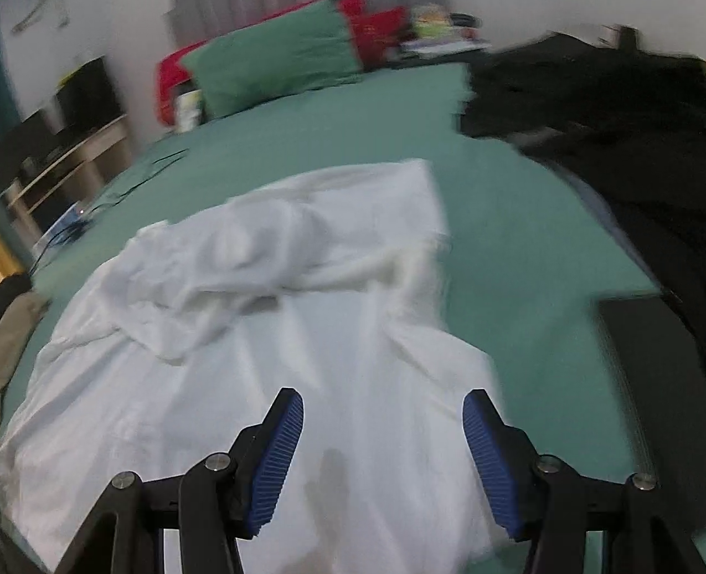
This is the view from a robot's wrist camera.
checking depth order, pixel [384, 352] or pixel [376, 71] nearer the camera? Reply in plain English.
It looks like pixel [384, 352] is nearer.
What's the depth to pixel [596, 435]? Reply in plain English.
Depth: 5 in.
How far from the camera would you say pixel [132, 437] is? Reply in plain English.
Maybe 7 in.
